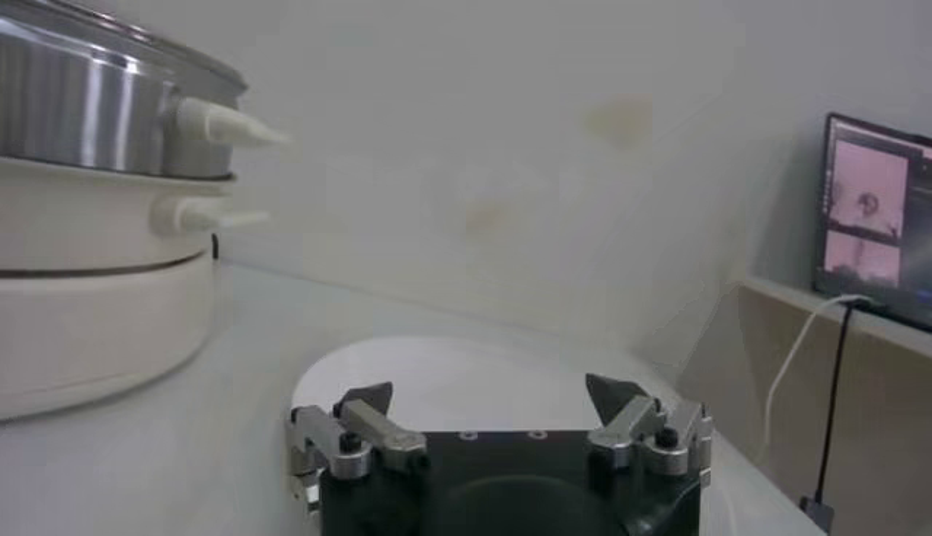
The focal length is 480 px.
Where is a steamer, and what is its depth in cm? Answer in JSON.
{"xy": [86, 315], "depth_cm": 27.4}
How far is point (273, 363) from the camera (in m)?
0.417
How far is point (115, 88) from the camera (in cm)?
25.7
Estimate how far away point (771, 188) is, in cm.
72.0
